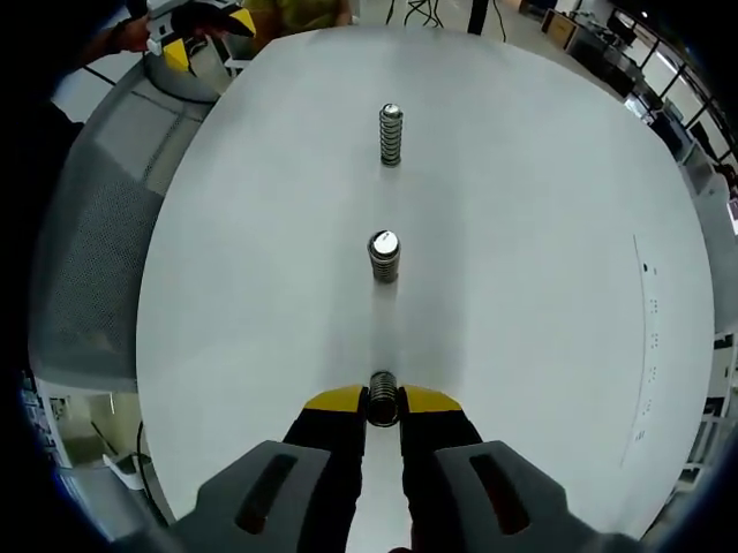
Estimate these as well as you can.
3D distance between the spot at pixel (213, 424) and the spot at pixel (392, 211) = 230 millimeters
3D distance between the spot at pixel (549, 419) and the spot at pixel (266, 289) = 247 millimeters
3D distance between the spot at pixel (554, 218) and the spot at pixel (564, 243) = 25 millimeters
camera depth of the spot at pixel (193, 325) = 162 millimeters
